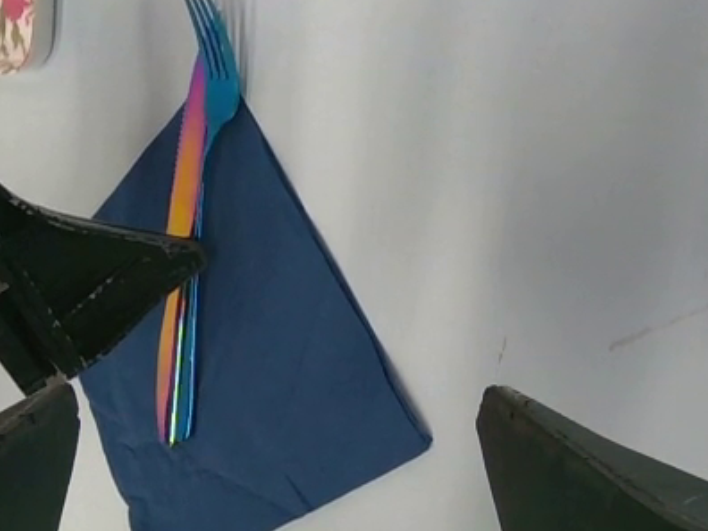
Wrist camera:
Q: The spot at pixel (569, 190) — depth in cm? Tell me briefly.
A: About 24.7 centimeters.
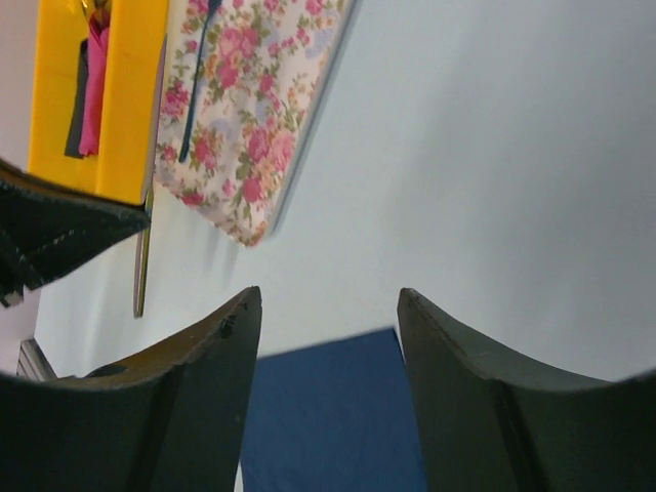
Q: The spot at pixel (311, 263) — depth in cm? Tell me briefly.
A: About 32.9 centimeters.
